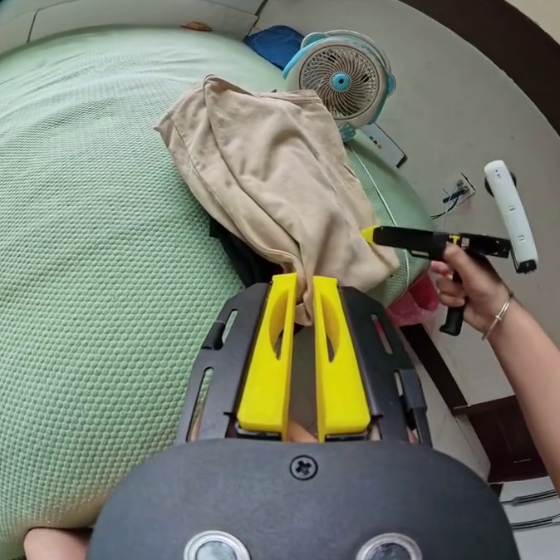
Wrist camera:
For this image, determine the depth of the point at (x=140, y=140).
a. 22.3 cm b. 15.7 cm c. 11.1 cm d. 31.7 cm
d
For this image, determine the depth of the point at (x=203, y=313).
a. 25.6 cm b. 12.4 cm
a
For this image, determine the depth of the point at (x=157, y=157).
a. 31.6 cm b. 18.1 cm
a
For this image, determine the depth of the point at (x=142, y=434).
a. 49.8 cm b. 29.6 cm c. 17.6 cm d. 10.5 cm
c
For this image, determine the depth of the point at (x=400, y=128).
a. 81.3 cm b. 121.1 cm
a
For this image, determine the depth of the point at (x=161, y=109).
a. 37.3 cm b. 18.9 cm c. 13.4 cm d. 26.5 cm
a
